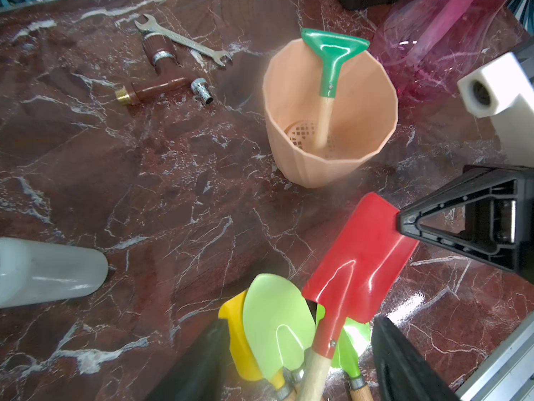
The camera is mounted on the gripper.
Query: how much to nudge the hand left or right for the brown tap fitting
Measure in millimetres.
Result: 168 to the left
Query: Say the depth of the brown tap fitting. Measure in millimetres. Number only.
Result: 326
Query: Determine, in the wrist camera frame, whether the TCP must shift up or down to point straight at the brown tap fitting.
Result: up
